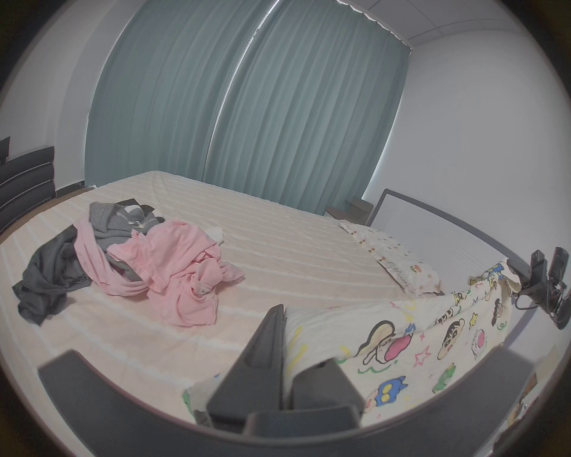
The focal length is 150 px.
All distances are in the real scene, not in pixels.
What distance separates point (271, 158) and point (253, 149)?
179 mm

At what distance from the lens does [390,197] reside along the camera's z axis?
1.222 metres

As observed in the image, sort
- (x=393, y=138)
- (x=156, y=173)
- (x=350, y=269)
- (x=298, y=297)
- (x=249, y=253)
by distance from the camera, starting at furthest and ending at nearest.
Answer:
(x=393, y=138) → (x=156, y=173) → (x=350, y=269) → (x=249, y=253) → (x=298, y=297)

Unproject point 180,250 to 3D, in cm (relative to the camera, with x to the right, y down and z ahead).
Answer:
(-19.9, 4.3, 26.0)

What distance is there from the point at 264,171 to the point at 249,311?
1259 millimetres

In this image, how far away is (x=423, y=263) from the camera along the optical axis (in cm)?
69.0

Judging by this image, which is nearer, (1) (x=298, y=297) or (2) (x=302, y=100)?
(1) (x=298, y=297)

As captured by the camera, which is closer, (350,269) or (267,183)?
(350,269)

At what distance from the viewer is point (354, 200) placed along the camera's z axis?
5.310 ft

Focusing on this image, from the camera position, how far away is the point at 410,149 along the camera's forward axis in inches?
41.74

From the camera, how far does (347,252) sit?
76.4 centimetres

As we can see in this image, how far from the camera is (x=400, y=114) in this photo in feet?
3.828

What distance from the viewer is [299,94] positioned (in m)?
1.088

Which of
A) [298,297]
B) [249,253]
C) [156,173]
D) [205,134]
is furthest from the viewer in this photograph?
[205,134]

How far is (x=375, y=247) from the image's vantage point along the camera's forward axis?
2.736ft

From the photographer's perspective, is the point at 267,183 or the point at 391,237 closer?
the point at 391,237

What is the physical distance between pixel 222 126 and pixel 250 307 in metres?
1.397

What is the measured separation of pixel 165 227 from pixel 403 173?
1.645 metres

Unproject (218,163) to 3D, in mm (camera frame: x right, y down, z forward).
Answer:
(-590, -576, 1247)

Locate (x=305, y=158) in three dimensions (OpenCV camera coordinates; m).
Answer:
(0.200, -0.657, 1.358)

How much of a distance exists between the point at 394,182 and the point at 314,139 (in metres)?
0.849

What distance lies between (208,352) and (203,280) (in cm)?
12.6

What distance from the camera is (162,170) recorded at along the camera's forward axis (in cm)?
117.0
